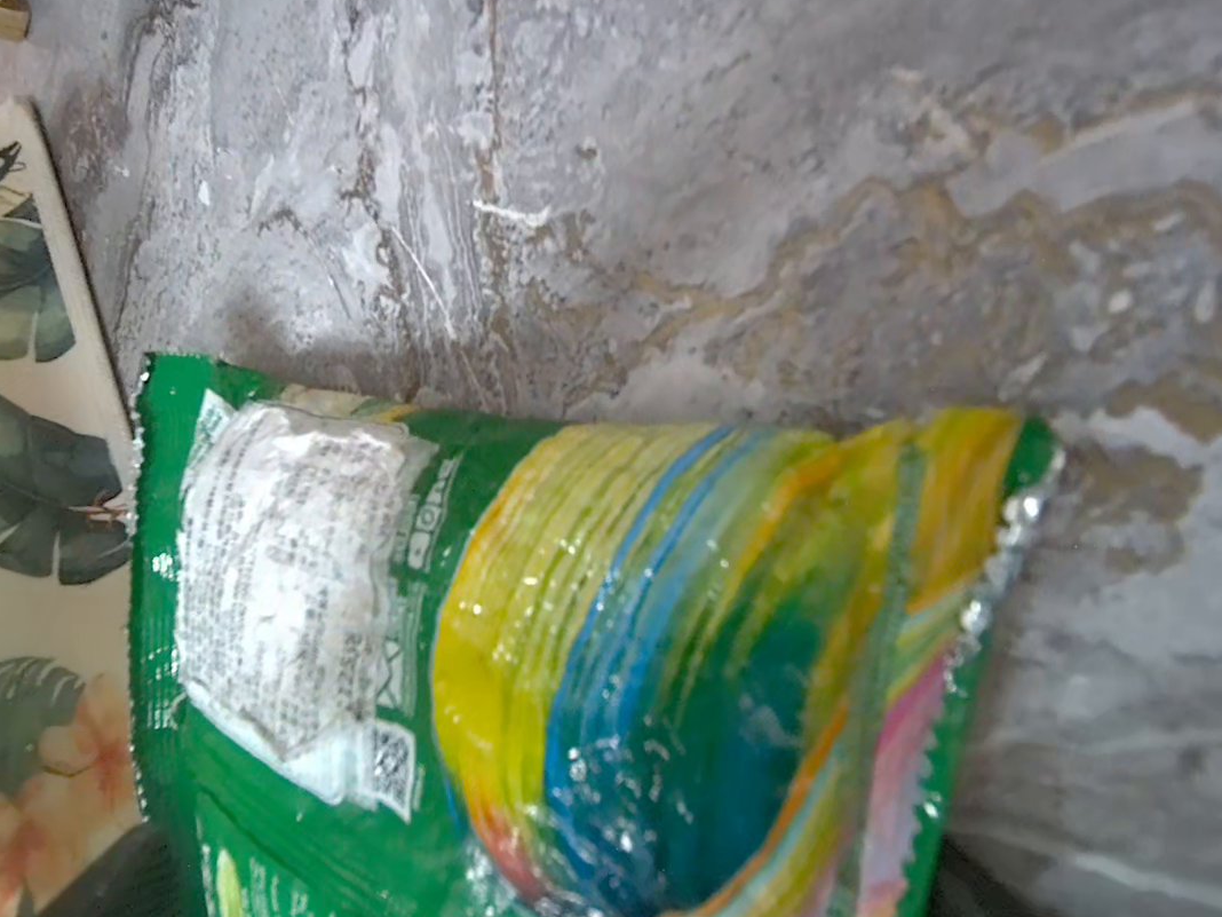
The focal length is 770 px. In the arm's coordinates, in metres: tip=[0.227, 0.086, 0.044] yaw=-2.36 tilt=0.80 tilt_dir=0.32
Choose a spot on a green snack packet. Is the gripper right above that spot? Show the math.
Green snack packet: pixel (553, 645)
Spot straight below the gripper: (518, 866)
Error right in the image ≈ 0.003 m
Error up in the image ≈ 0.026 m
Image right, in the arm's axes = (cos(yaw), sin(yaw)) = (cos(-2.36), sin(-2.36)) = (-0.710, -0.704)
Image up, in the arm's axes = (-sin(yaw), cos(yaw)) = (0.704, -0.710)
Move = error right × image right + error up × image up = 0.003 × (-0.710, -0.704) + 0.026 × (0.704, -0.710) = (0.016, -0.021) m
Target = tip + move = (0.227, 0.086) + (0.016, -0.021) = (0.243, 0.065) m
Length of the move = √(0.016² + (-0.021)²) = 0.026 m
Lined up (within 0.02 m)? 0.026 ≥ 0.02, so no
